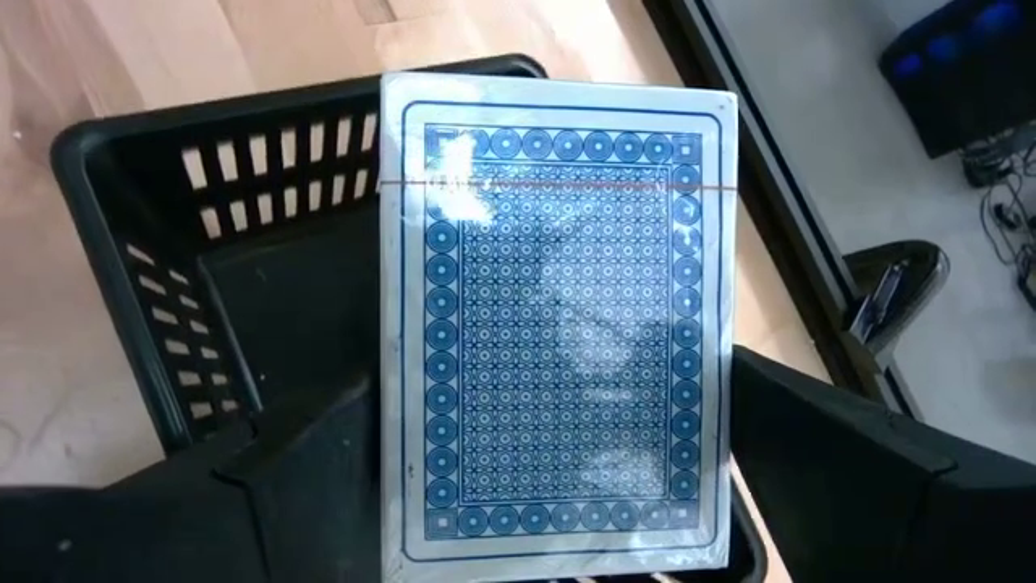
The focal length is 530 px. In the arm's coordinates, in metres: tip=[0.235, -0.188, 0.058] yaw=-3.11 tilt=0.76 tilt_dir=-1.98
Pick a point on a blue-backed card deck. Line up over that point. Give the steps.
Blue-backed card deck: at (554, 308)
Spot straight below the gripper: (563, 376)
Offset right in the image ≈ -0.008 m
Offset up in the image ≈ 0.010 m
Image right, in the arm's axes = (cos(yaw), sin(yaw)) = (cos(-3.11), sin(-3.11)) = (-1.000, -0.032)
Image up, in the arm's axes = (-sin(yaw), cos(yaw)) = (0.032, -1.000)
Move = offset right · image right + offset up · image up = -0.008 · (-1.000, -0.032) + 0.010 · (0.032, -1.000) = (0.008, -0.010) m
Goal = tip + move = (0.235, -0.188) + (0.008, -0.010) = (0.243, -0.198) m
Distance to move = √(0.008² + (-0.010)²) = 0.013 m
Lined up before moving (within 0.02 m)? 0.013 < 0.02, so yes
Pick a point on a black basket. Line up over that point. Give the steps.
Black basket: at (245, 292)
Spot straight below the gripper: (563, 376)
Offset right in the image ≈ -0.068 m
Offset up in the image ≈ 0.029 m
Image right, in the arm's axes = (cos(yaw), sin(yaw)) = (cos(-3.11), sin(-3.11)) = (-1.000, -0.032)
Image up, in the arm's axes = (-sin(yaw), cos(yaw)) = (0.032, -1.000)
Move = offset right · image right + offset up · image up = -0.068 · (-1.000, -0.032) + 0.029 · (0.032, -1.000) = (0.069, -0.027) m
Goal = tip + move = (0.235, -0.188) + (0.069, -0.027) = (0.304, -0.215) m
Distance to move = √(0.069² + (-0.027)²) = 0.074 m
Lined up before moving (within 0.02 m)? 0.074 ≥ 0.02, so no
